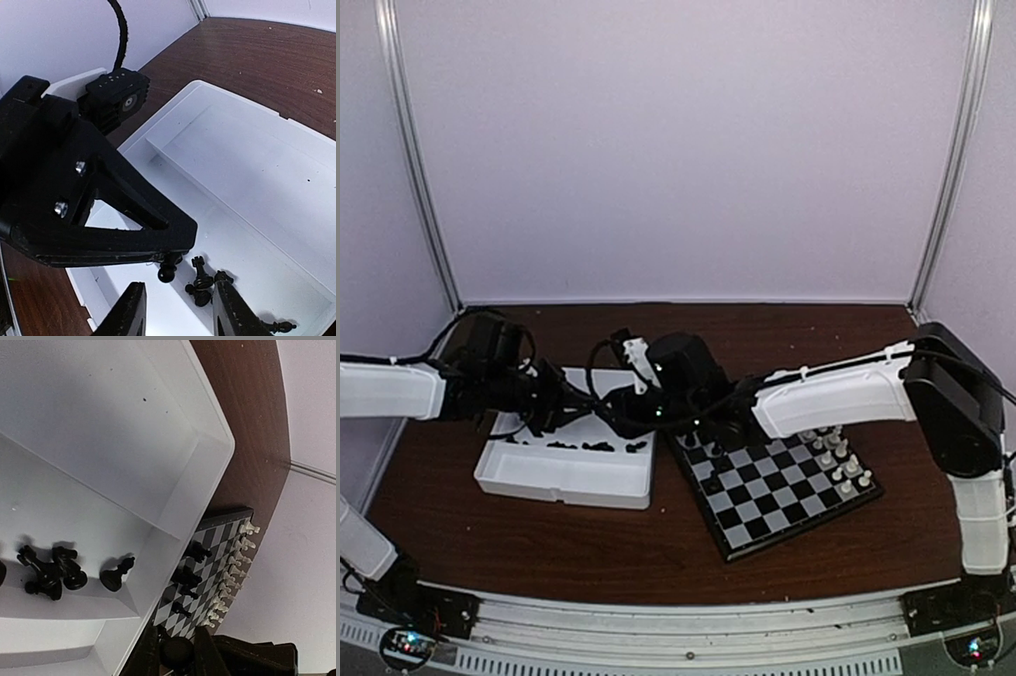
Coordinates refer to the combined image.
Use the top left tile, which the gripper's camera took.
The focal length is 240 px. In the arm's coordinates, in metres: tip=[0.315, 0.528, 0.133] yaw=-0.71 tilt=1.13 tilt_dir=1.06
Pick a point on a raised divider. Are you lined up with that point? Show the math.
Raised divider: at (229, 204)
Spot straight below the gripper: (233, 307)
Error right in the picture ≈ 0.008 m
Error up in the picture ≈ 0.098 m
Picture right, in the arm's axes = (cos(yaw), sin(yaw)) = (cos(-0.71), sin(-0.71)) = (0.758, -0.652)
Picture up, in the arm's axes = (-sin(yaw), cos(yaw)) = (0.652, 0.758)
Move = error right · picture right + error up · picture up = 0.008 · (0.758, -0.652) + 0.098 · (0.652, 0.758) = (0.070, 0.069) m
Goal = tip + move = (0.315, 0.528) + (0.070, 0.069) = (0.385, 0.597) m
Length of the move = √(0.070² + 0.069²) = 0.098 m
Lined up (within 0.02 m)? 0.098 ≥ 0.02, so no
